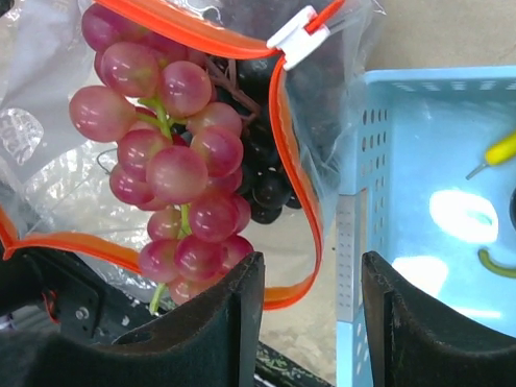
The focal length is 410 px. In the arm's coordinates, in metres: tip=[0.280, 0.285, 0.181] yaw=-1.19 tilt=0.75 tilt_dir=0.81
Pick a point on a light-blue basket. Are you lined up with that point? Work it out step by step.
Light-blue basket: at (409, 204)
Going straight down, the gripper lands at: (394, 190)
Error right in the image ~ 0.010 m
Error up in the image ~ -0.010 m
Image right, in the arm's axes = (cos(yaw), sin(yaw)) = (cos(-1.19), sin(-1.19)) = (0.372, -0.928)
Image up, in the arm's axes = (-sin(yaw), cos(yaw)) = (0.928, 0.372)
Move = error right * image right + error up * image up = 0.010 * (0.372, -0.928) + (-0.010) * (0.928, 0.372) = (-0.006, -0.013) m
Goal = tip + move = (0.280, 0.285) + (-0.006, -0.013) = (0.274, 0.272) m
Distance to move = sqrt((-0.006)**2 + (-0.013)**2) = 0.014 m
Lined up (within 0.02 m)? 0.014 < 0.02, so yes
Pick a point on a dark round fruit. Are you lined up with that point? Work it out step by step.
Dark round fruit: at (272, 190)
Going straight down, the gripper lands at: (394, 190)
Error right in the image ~ -0.030 m
Error up in the image ~ 0.020 m
Image right, in the arm's axes = (cos(yaw), sin(yaw)) = (cos(-1.19), sin(-1.19)) = (0.372, -0.928)
Image up, in the arm's axes = (-sin(yaw), cos(yaw)) = (0.928, 0.372)
Move = error right * image right + error up * image up = -0.030 * (0.372, -0.928) + 0.020 * (0.928, 0.372) = (0.007, 0.035) m
Goal = tip + move = (0.280, 0.285) + (0.007, 0.035) = (0.287, 0.320) m
Distance to move = sqrt(0.007**2 + 0.035**2) = 0.036 m
Lined up (within 0.02 m)? 0.036 >= 0.02, so no
